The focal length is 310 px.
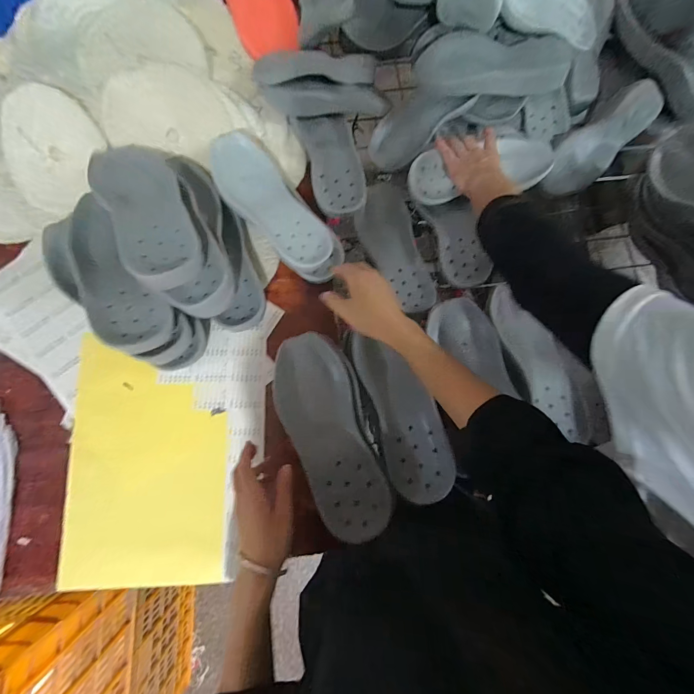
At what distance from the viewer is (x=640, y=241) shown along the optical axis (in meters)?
0.622

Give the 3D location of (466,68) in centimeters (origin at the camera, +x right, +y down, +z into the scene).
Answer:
(21.5, -50.0, 55.7)

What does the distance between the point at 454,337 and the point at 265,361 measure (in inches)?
12.87

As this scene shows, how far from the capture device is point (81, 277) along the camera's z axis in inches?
17.28

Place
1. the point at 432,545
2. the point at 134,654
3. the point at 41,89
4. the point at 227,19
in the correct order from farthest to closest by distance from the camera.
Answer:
1. the point at 134,654
2. the point at 227,19
3. the point at 41,89
4. the point at 432,545

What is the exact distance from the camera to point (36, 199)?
54.4 cm

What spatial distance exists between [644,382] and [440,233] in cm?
42.5

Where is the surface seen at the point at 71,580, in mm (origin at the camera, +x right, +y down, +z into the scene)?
(-430, 364, 483)

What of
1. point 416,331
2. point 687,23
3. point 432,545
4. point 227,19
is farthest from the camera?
point 687,23

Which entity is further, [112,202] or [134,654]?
[134,654]

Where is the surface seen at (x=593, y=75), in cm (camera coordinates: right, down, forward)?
(51.1, -56.3, 64.2)

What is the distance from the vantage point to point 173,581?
0.526 m

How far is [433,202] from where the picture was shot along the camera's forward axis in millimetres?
582

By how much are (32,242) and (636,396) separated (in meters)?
0.877

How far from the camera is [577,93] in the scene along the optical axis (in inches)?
25.33

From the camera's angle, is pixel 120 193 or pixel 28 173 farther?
pixel 28 173

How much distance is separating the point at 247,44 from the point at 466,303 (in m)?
0.644

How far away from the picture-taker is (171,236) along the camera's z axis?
42.6 cm

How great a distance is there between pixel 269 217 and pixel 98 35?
14.31 inches

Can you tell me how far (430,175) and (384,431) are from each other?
469 millimetres

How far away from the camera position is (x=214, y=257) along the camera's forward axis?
1.509 ft

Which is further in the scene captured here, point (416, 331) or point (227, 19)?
point (227, 19)

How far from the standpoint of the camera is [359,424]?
1.519 feet
